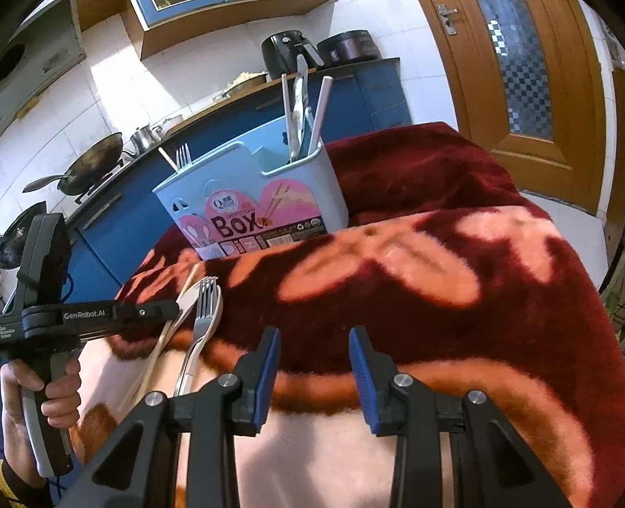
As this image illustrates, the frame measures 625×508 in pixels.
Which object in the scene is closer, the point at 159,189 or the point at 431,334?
the point at 431,334

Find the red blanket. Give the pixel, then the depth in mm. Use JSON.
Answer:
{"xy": [436, 271], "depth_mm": 144}

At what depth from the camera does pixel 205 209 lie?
23.6cm

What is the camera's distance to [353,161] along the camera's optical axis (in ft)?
1.149

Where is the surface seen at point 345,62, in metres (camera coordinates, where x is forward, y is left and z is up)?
(1.047, -0.170, 1.012)

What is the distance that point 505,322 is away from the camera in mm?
99

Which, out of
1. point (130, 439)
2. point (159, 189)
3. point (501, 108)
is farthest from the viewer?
point (501, 108)

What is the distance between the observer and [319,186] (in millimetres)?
210

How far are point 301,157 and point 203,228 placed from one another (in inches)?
5.00

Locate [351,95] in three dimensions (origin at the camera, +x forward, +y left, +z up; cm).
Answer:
(97.1, -17.5, 71.5)

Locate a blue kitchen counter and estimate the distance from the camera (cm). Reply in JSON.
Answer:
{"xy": [238, 118], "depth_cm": 71.7}

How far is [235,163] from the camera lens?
19.8 centimetres

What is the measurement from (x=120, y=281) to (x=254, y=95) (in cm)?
73.5

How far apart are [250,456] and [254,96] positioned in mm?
907

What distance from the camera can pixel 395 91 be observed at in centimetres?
113.6

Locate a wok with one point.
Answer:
(90, 160)

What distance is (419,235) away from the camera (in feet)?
0.569

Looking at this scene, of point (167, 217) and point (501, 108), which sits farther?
point (501, 108)

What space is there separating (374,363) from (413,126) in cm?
44.3

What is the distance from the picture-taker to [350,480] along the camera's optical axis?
73 millimetres

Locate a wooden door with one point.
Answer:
[514,65]
